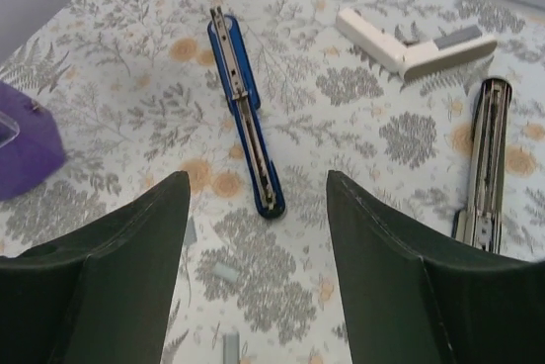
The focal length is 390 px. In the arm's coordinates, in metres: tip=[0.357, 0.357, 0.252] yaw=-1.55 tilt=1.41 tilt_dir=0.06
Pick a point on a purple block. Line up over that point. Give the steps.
Purple block: at (25, 153)
Spot straight below the gripper: (312, 283)
Offset right in the picture ≈ -0.299 m
Offset up in the picture ≈ 0.131 m
Picture right, in the arm's axes = (cos(yaw), sin(yaw)) = (cos(-1.55), sin(-1.55)) = (0.021, -1.000)
Picture up, in the arm's axes = (-sin(yaw), cos(yaw)) = (1.000, 0.021)
Move = offset right · picture right + offset up · picture up = -0.299 · (0.021, -1.000) + 0.131 · (1.000, 0.021) = (0.125, 0.302) m
Goal = tip + move = (0.357, 0.357) + (0.125, 0.302) = (0.482, 0.659) m
Distance to move = √(0.125² + 0.302²) = 0.327 m
Lined up already (within 0.02 m)? 0.327 ≥ 0.02, so no
